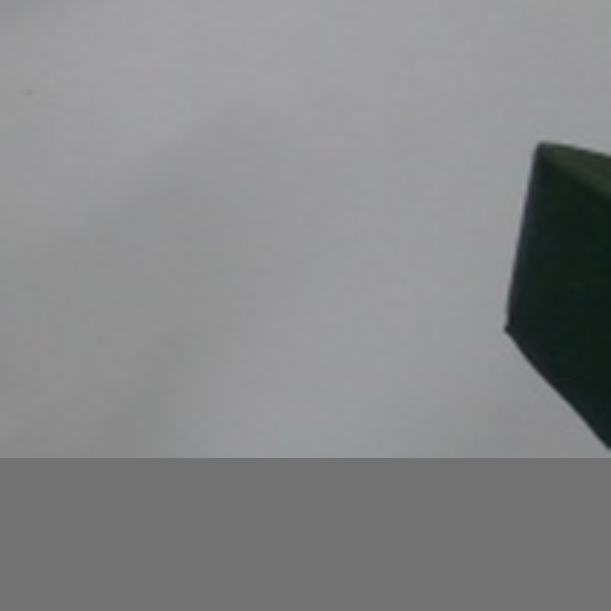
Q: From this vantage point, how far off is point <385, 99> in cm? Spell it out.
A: Twenty-three centimetres.
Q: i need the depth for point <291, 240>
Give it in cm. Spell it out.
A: Twenty centimetres.
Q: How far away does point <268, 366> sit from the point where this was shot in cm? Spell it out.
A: Eighteen centimetres.
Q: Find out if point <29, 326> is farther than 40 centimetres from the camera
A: No.
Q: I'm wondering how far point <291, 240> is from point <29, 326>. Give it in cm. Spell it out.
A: Six centimetres.
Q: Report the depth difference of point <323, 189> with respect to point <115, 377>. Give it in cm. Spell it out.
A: Four centimetres.
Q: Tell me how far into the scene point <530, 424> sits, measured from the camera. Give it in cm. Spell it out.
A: Twenty centimetres.
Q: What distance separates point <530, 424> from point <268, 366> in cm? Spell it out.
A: Six centimetres.
